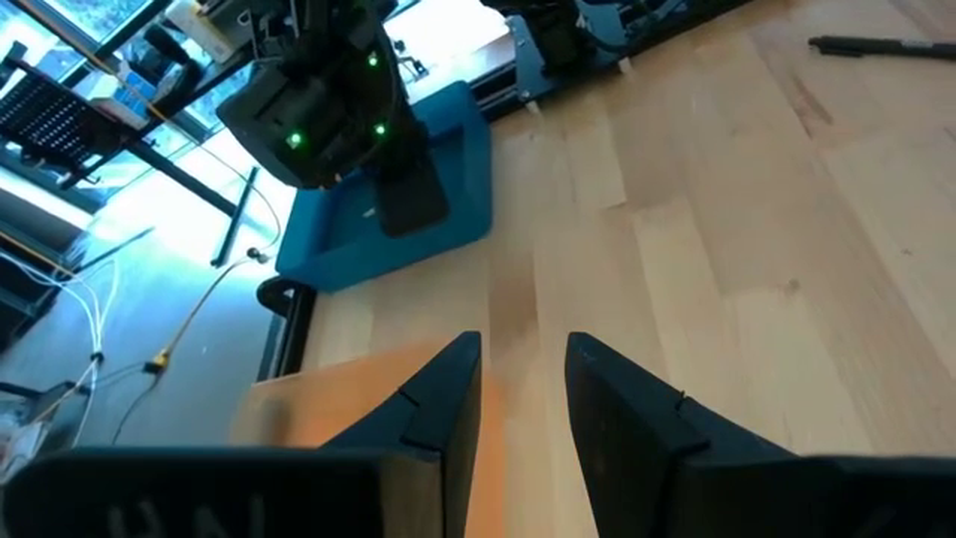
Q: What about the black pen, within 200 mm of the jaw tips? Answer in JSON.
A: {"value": false}
